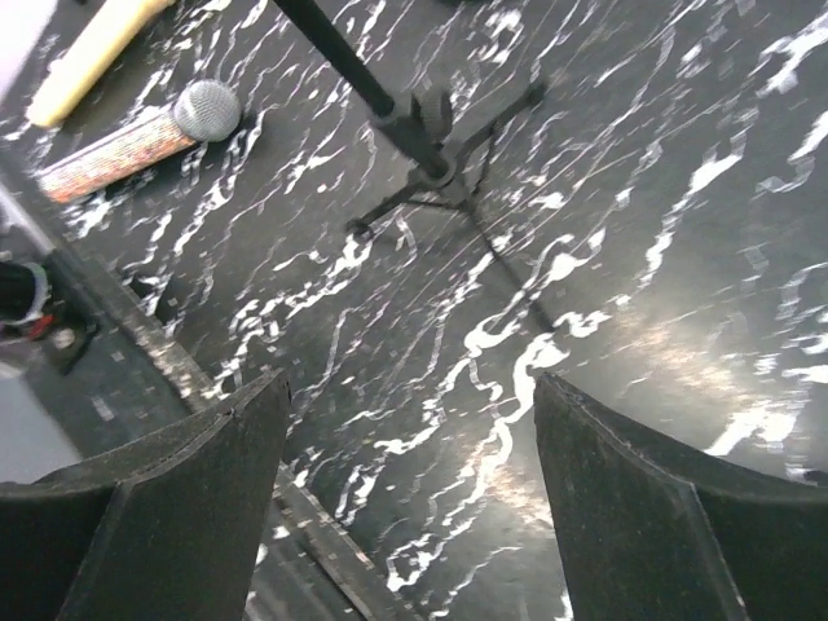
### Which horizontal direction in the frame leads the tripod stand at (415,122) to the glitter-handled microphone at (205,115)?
left

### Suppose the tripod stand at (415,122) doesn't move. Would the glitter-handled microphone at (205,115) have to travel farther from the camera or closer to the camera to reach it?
closer

